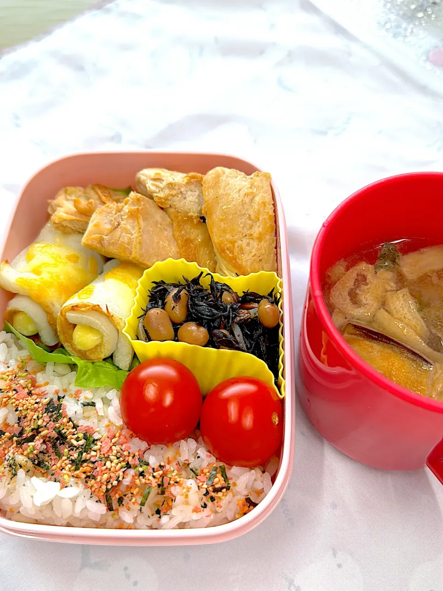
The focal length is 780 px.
physical length of the yellow silicone cup ... 5.8 centimetres
the cherry tomato at (160, 401) breadth ... 2.6 centimetres
estimated width of the pale yellow food roll at (101, 316) ... 2.2 centimetres
